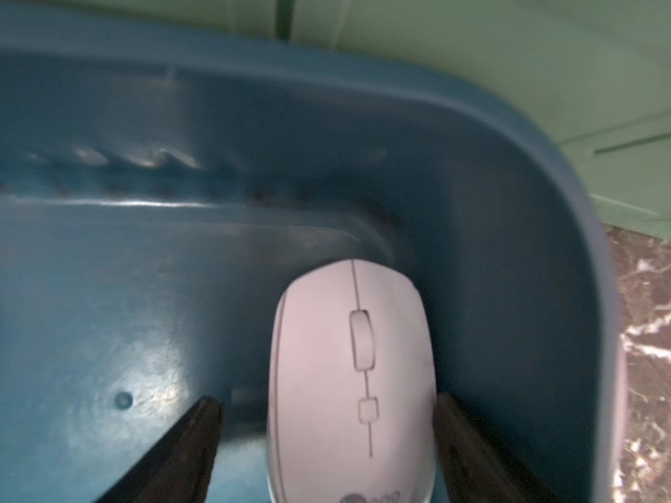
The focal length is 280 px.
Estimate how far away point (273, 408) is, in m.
0.09
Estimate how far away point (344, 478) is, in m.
0.09
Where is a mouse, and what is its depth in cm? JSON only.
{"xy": [353, 372], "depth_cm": 8.9}
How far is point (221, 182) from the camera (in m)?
0.09
